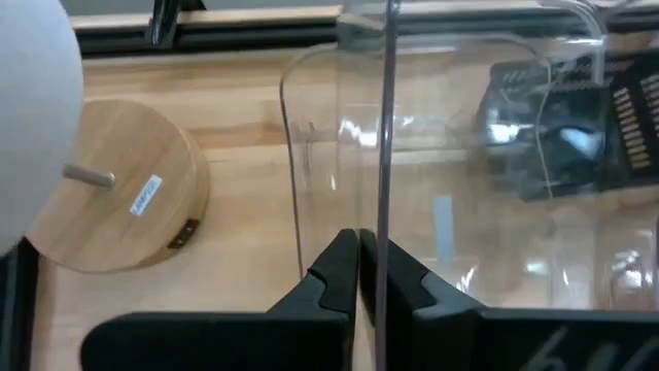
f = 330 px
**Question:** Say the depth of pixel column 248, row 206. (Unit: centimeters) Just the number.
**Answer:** 29.4

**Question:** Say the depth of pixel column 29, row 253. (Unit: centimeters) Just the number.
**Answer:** 26.7

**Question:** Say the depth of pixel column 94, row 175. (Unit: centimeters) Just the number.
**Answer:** 24.2

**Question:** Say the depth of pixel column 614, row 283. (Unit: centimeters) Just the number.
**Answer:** 30.1

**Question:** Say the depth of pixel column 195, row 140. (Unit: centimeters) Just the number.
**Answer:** 29.2

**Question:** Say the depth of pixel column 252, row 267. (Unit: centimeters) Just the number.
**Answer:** 28.4

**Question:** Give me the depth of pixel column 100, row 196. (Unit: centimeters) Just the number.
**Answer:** 25.5

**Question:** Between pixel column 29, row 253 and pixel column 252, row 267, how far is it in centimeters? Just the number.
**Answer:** 17.9

